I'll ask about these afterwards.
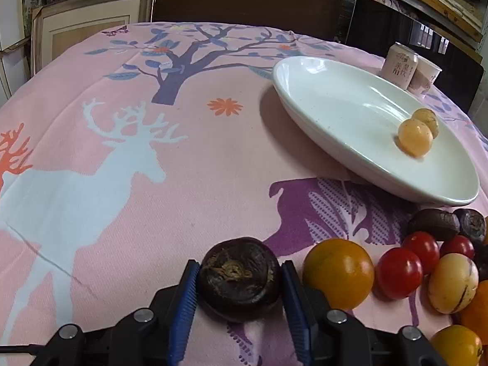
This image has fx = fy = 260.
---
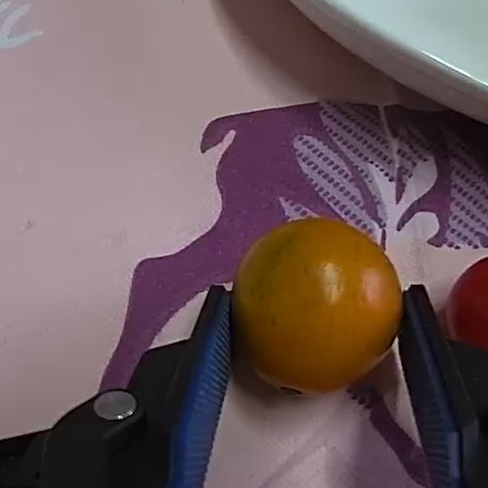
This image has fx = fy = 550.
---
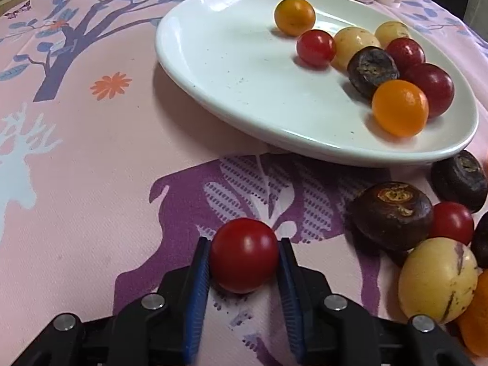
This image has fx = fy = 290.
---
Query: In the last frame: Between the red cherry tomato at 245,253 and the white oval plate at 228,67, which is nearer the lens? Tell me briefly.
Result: The red cherry tomato, it seems.
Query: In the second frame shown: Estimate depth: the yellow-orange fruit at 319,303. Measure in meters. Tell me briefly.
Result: Around 0.103 m.
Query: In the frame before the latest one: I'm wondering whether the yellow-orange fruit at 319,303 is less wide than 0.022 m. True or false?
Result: false
